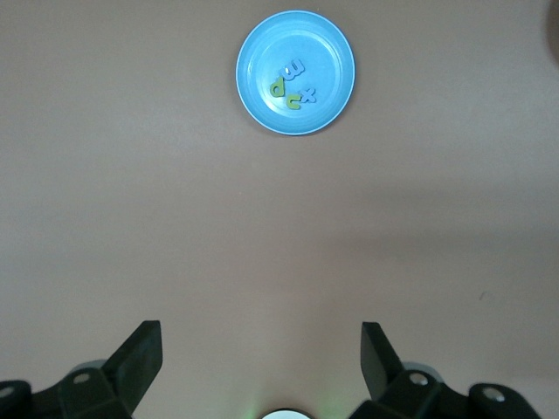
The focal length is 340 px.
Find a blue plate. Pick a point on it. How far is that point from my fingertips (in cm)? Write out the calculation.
Where the fingertips would meet: at (261, 341), depth ≈ 16.4 cm
Blue plate: at (261, 51), depth ≈ 57.6 cm
Ahead = object depth - fingertip depth = 57.6 - 16.4 = 41.2 cm
Right of the fingertips ≈ -2.5 cm
Down from the fingertips ≈ -33.8 cm
Distance = √(ahead² + right² + down²) = √(41.2² + (-2.5)² + (-33.8)²) = 53.3 cm
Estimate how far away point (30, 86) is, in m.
0.620
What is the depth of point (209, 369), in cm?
70.5
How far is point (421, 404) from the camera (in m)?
0.093
